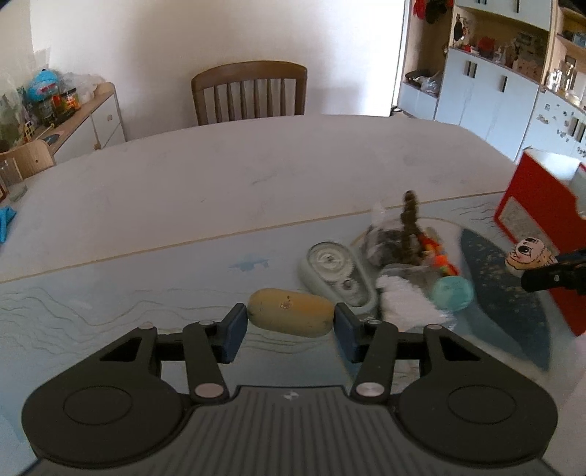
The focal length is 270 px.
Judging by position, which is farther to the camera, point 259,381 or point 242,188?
point 242,188

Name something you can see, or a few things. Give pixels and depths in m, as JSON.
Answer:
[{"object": "tan roll", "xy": [291, 317], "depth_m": 0.148}]

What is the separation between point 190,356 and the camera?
7.7cm

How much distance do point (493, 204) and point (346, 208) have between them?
242 millimetres

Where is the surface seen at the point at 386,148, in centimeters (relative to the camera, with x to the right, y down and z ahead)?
(15.6, -15.6, 40.9)

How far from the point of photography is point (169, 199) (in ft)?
0.993

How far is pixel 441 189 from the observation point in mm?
335

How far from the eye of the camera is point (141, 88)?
842 millimetres

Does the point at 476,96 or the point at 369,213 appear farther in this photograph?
the point at 476,96

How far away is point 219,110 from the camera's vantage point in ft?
3.120

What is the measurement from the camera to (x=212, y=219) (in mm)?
278

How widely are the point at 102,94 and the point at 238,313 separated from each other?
109.6cm

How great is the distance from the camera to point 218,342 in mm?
100

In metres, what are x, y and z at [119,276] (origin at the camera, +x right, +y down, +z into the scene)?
(-0.162, 0.030, 0.222)

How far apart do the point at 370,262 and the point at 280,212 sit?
0.108 m

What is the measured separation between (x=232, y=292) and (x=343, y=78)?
3.942 ft

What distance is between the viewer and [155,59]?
2.555 feet

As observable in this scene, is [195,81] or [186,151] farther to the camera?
[195,81]
